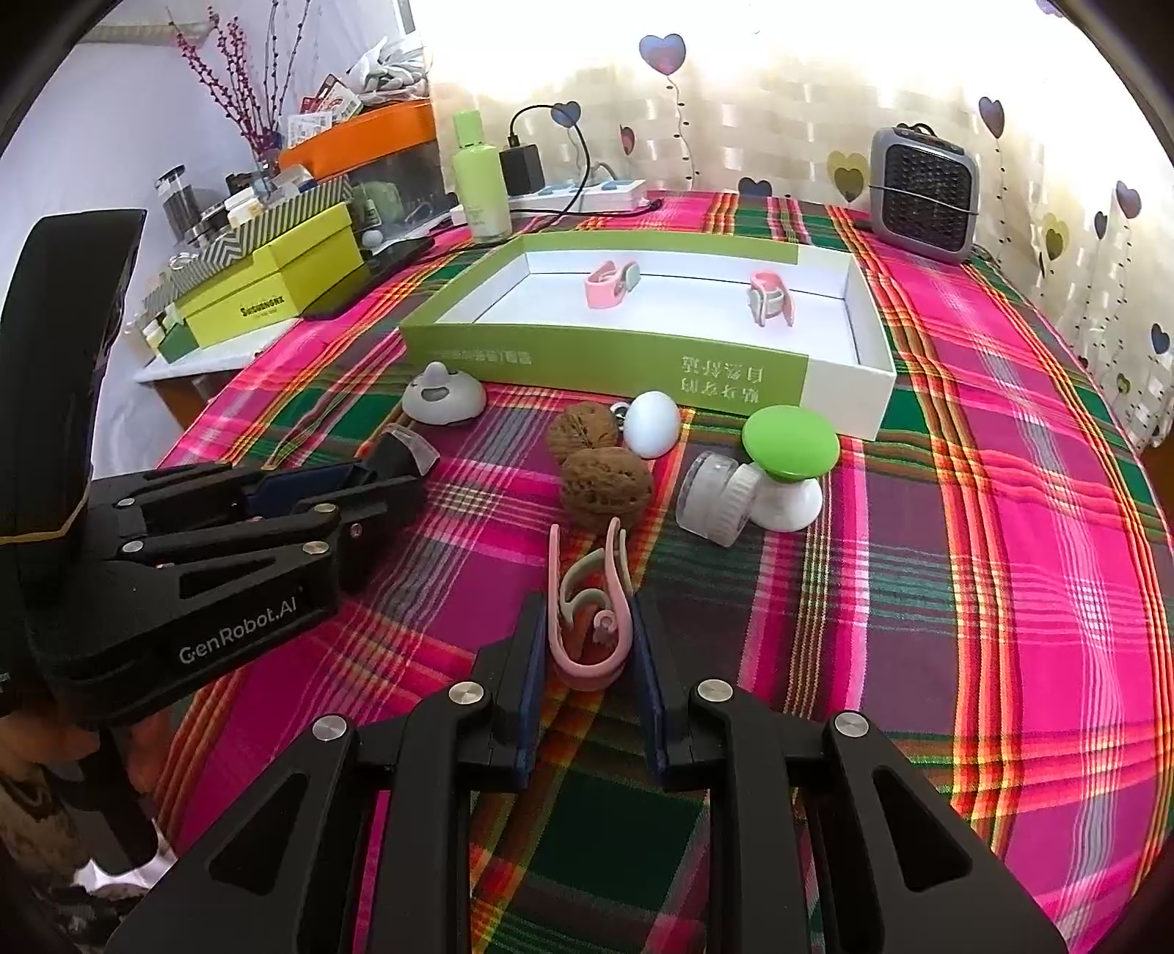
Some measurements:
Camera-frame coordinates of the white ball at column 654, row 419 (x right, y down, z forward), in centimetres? (2.6, -2.7, 16.3)
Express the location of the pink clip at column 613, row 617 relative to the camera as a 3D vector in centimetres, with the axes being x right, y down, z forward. (0.8, 3.2, 11.2)
